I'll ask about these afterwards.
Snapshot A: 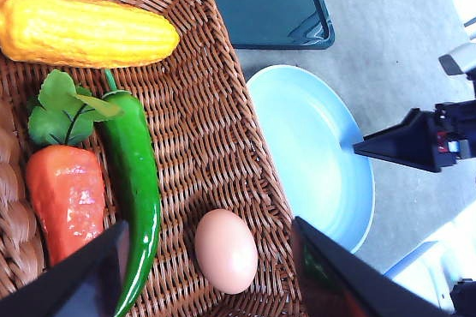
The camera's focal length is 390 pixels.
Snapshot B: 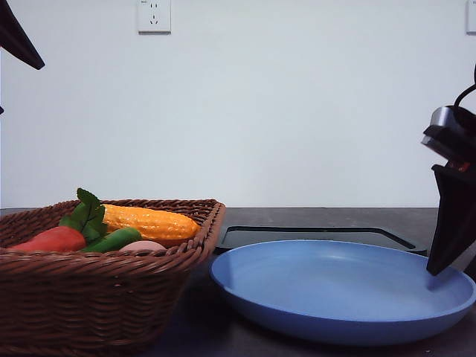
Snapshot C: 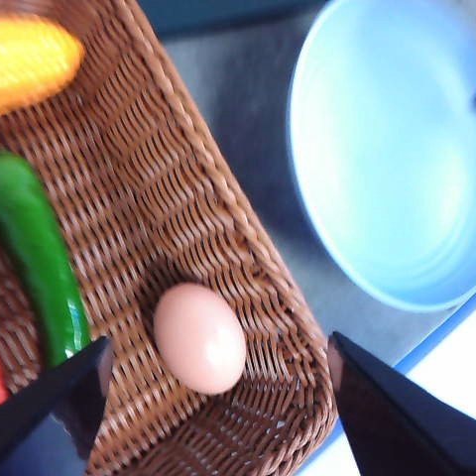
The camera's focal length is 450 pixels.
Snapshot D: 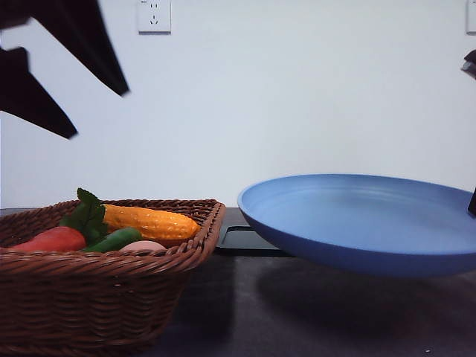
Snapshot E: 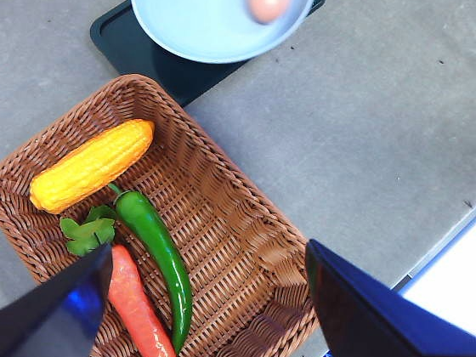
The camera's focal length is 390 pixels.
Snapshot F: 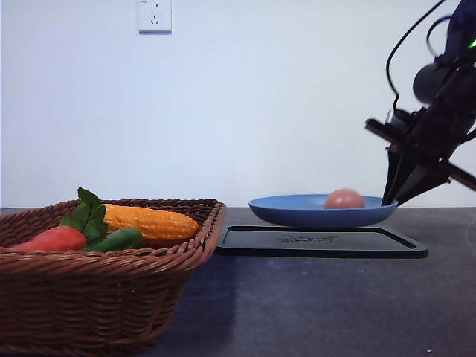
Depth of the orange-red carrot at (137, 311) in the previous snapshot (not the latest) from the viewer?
Its depth is about 33.7 centimeters.

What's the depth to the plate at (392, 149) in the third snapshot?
Approximately 37.4 centimeters.

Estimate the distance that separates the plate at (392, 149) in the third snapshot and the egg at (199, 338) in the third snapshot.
Approximately 24.5 centimeters.

